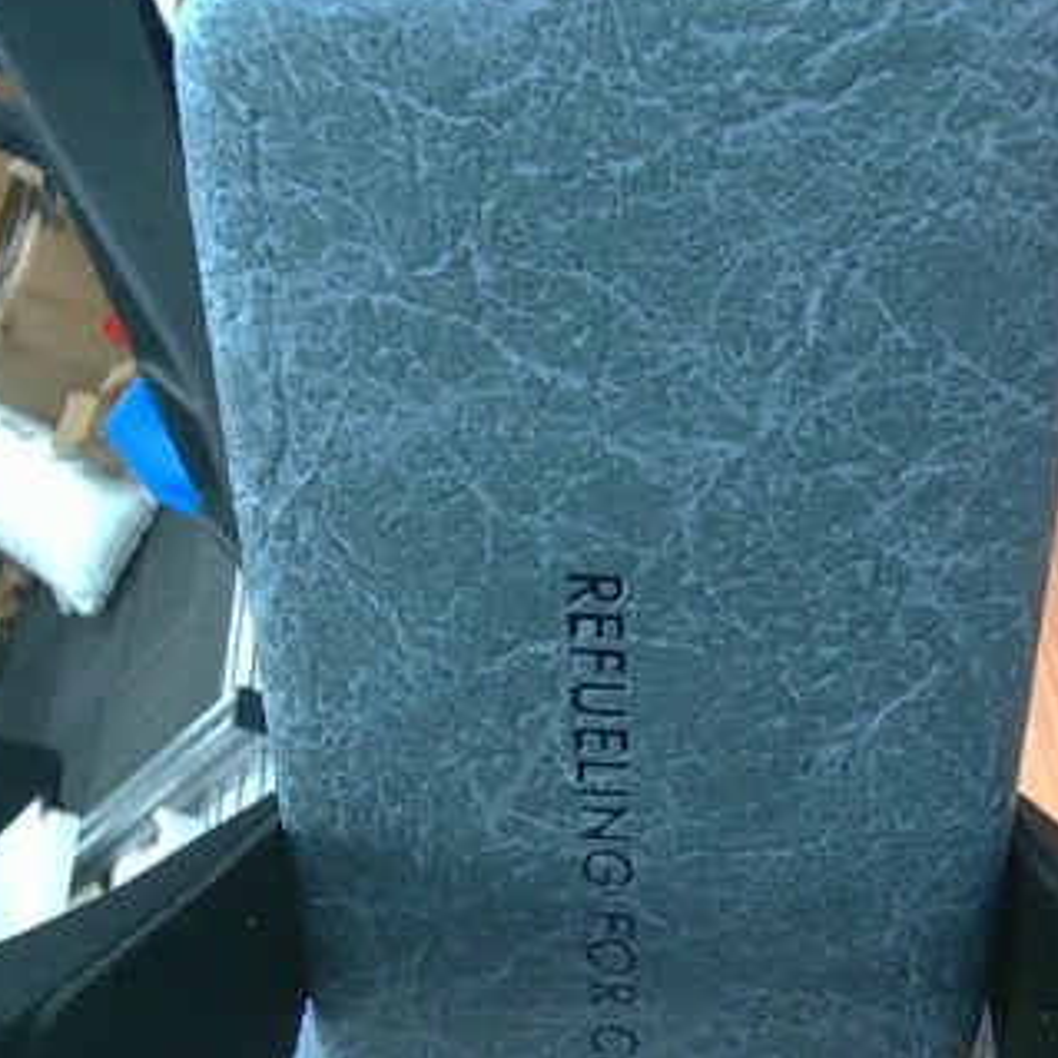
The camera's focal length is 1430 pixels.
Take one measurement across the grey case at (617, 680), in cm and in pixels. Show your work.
Physical size ≈ 6.0 cm
Edges: (265, 673), (1024, 690)
Apparent size = √((1024 − 265)² + (690 − 673)²) = 759 px
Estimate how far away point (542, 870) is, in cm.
12.0
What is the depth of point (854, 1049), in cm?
12.5
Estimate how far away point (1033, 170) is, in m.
0.094
